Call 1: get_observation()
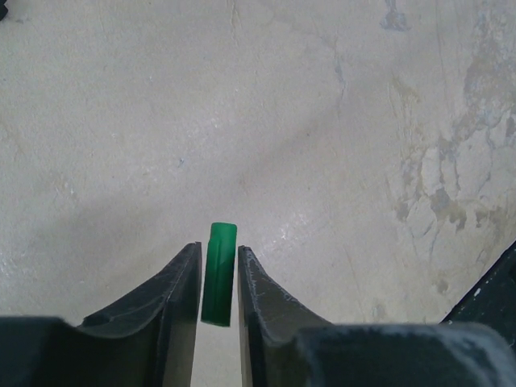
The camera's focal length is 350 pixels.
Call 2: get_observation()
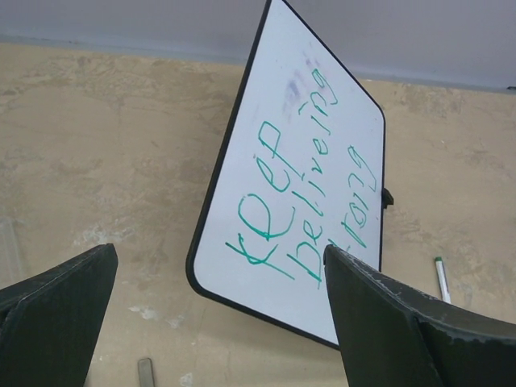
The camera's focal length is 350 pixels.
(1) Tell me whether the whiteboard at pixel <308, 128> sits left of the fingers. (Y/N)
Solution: N
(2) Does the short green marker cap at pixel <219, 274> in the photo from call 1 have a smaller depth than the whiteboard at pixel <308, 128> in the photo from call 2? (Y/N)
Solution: Y
